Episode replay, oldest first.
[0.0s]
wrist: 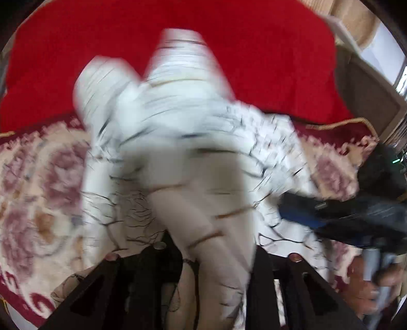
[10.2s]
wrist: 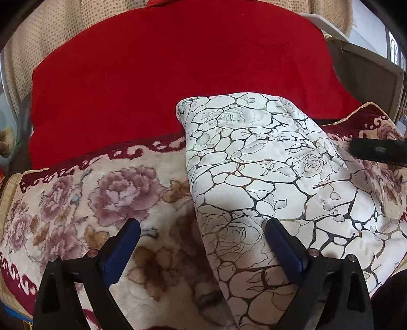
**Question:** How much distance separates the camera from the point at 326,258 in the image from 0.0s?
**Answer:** 135 mm

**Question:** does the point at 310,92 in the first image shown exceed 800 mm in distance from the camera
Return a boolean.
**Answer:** false

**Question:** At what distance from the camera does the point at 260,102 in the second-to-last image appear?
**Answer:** 378 mm

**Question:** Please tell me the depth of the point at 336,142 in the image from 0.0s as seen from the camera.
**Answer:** 376 mm

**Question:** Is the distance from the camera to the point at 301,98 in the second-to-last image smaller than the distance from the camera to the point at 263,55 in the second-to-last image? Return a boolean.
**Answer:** false

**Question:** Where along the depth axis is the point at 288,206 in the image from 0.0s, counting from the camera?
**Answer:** 153 mm

